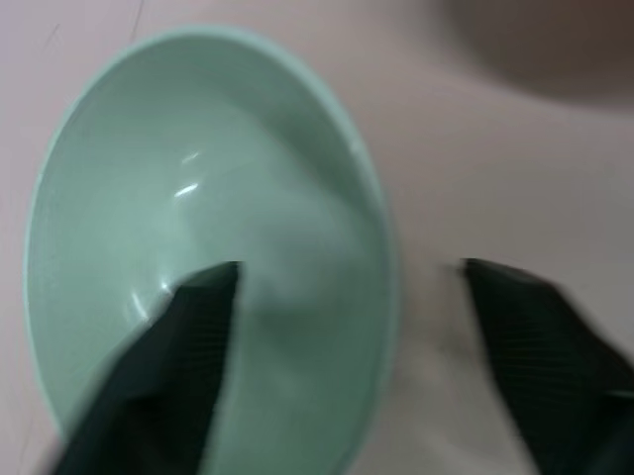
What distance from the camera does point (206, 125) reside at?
12.5cm

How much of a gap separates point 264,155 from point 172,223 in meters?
0.045

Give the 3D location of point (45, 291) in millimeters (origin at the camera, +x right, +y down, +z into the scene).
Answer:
(-97, 19, 138)

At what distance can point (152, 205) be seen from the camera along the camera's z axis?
0.142 metres

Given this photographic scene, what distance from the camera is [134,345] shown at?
2.67 inches

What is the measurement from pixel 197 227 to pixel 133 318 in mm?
43

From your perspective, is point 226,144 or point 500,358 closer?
point 500,358

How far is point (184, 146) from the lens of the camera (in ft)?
0.436

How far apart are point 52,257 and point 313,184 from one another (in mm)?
98

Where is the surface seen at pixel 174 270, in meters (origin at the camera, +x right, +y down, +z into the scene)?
(-0.052, 0.012, 0.142)

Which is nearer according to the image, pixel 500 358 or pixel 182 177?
pixel 500 358

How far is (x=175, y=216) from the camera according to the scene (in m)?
0.142

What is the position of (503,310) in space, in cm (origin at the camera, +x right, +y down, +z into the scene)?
(3.9, 1.5, 8.2)

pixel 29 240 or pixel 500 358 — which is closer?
pixel 500 358

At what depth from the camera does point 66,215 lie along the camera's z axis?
0.135 m

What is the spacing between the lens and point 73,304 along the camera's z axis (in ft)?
0.460

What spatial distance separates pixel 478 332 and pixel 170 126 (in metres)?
0.110

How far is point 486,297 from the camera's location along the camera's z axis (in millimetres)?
90

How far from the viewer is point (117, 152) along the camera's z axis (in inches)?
5.12

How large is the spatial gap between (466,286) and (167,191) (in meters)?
0.106

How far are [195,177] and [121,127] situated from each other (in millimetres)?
28
